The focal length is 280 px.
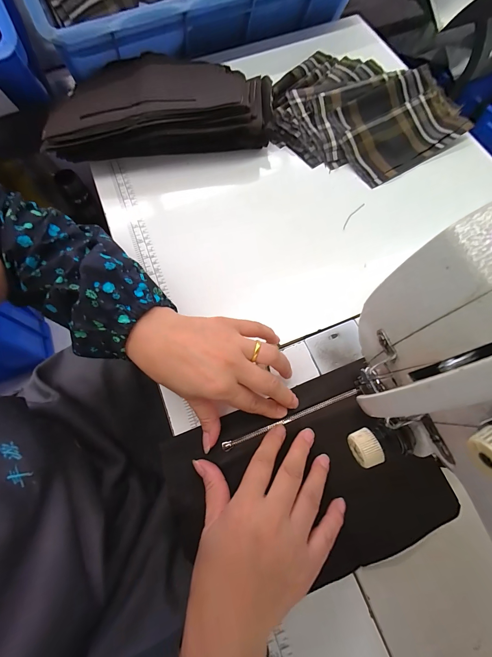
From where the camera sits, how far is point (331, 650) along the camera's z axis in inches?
9.08

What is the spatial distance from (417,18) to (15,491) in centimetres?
212.5

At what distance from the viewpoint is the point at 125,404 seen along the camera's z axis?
45.3 centimetres

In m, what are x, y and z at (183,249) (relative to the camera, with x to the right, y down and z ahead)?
(-0.088, -0.111, 0.402)

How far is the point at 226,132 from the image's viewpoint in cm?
37.8

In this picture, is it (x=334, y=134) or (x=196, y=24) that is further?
(x=196, y=24)

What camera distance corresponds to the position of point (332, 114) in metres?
0.402

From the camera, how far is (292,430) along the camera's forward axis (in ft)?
0.932

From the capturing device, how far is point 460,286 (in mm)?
107

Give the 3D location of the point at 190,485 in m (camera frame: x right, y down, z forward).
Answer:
(-0.052, 0.147, 0.266)

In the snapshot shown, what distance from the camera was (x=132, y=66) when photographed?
1.421 ft

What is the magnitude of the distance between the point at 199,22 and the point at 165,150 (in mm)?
233

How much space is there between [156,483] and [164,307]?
0.284 metres

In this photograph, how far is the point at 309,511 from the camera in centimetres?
23.0

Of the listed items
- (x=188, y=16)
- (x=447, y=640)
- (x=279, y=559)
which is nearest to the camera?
(x=279, y=559)

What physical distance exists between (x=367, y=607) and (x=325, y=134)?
0.535 metres

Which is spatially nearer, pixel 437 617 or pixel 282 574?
pixel 282 574

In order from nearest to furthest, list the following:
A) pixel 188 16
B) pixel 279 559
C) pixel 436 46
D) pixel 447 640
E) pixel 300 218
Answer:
pixel 279 559, pixel 447 640, pixel 300 218, pixel 188 16, pixel 436 46

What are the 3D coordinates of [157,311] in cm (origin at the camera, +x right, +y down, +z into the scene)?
(-8.1, -1.5, 26.1)

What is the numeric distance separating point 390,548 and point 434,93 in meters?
0.592

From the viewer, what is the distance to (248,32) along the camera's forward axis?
479 millimetres

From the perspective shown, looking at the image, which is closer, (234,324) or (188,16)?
(234,324)

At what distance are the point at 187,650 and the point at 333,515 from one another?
0.134 metres
